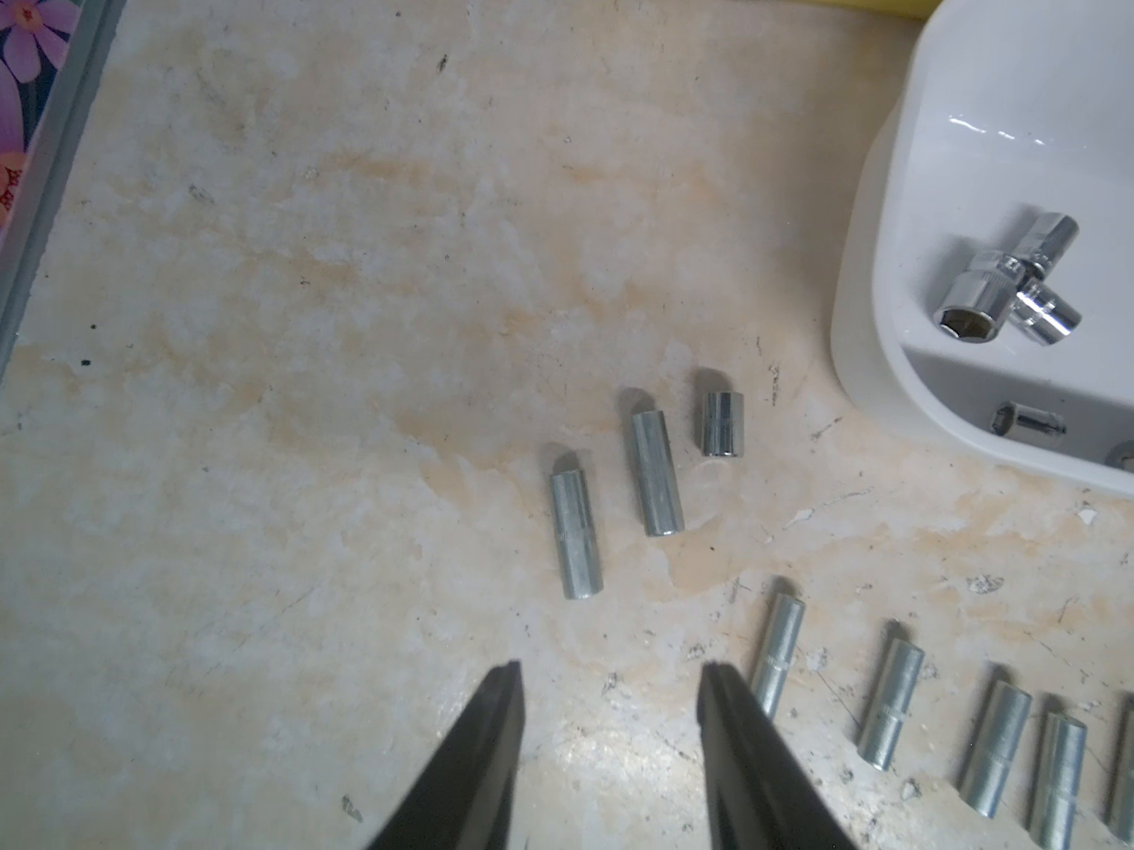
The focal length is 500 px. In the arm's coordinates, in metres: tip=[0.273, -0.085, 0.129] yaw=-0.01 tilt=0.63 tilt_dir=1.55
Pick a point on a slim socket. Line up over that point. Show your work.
Slim socket: pixel (887, 715)
Going straight down, the gripper lands at: (624, 580)
Gap right in the picture ≈ 0.103 m
Gap up in the picture ≈ -0.048 m
Picture right, in the arm's axes = (cos(yaw), sin(yaw)) = (cos(-0.01), sin(-0.01)) = (1.000, -0.010)
Picture up, in the arm's axes = (-sin(yaw), cos(yaw)) = (0.010, 1.000)
Move = gap right × picture right + gap up × picture up = 0.103 × (1.000, -0.010) + (-0.048) × (0.010, 1.000) = (0.103, -0.049) m
Goal = tip + move = (0.273, -0.085) + (0.103, -0.049) = (0.376, -0.134) m
Length of the move = √(0.103² + (-0.049)²) = 0.114 m
Lined up before the move (within 0.02 m)? 0.114 ≥ 0.02, so no
